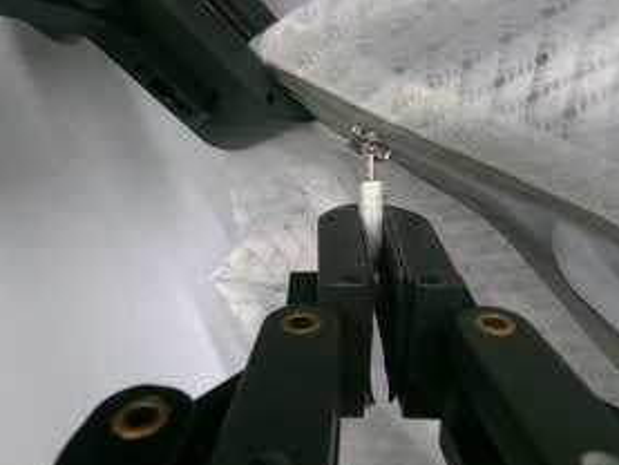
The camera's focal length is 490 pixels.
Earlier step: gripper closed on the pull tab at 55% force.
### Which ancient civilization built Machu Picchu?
The Inca built Machu Picchu in the 15th century.

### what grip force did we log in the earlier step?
55%

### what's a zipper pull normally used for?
It's gripped to slide a zipper open or closed.

### What's the camera's distance to the spot at pixel (510, 293) (mm)? Just the number.
125

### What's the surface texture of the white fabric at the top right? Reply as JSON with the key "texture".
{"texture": "mesh-like with small holes"}

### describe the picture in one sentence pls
A black robotic gripper holds the white pull of a zipper on a white mesh fabric item, with another black device at the upper left.

### What's the distance between the spot at pixel (191, 441) and the metal zipper slider seen at (369, 139) (mm)? Just the number.
61

